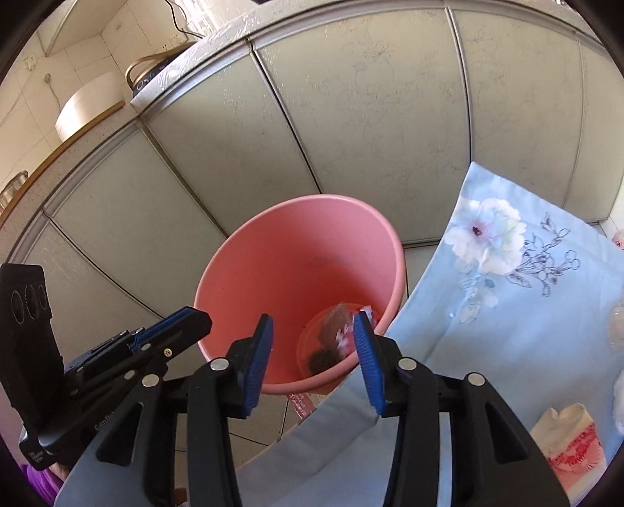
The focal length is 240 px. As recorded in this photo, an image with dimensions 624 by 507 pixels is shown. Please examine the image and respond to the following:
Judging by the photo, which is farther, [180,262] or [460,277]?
[180,262]

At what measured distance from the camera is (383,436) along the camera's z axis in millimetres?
117

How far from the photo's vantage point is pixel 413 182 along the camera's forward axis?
1.767 ft

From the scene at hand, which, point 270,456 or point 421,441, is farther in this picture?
point 270,456

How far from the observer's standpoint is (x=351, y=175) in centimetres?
55.8

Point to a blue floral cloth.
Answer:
[527,312]

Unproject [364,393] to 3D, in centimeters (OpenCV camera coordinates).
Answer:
(3.3, 8.9, 13.6)

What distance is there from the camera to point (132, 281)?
45.2 centimetres

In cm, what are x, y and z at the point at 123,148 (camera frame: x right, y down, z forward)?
(-47.9, -27.6, 41.8)

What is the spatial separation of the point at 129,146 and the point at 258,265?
51.1 centimetres

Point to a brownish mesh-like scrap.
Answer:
[335, 316]

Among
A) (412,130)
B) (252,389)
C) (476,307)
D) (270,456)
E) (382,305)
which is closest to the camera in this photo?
(252,389)

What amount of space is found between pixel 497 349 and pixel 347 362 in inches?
4.28

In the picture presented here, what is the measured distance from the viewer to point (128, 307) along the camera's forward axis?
43.0 centimetres

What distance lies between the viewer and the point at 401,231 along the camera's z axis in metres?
0.675

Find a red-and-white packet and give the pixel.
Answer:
(573,445)

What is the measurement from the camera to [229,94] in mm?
417

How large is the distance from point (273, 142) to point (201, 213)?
341 millimetres

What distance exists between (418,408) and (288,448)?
0.390 feet

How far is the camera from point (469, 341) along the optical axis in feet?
0.437
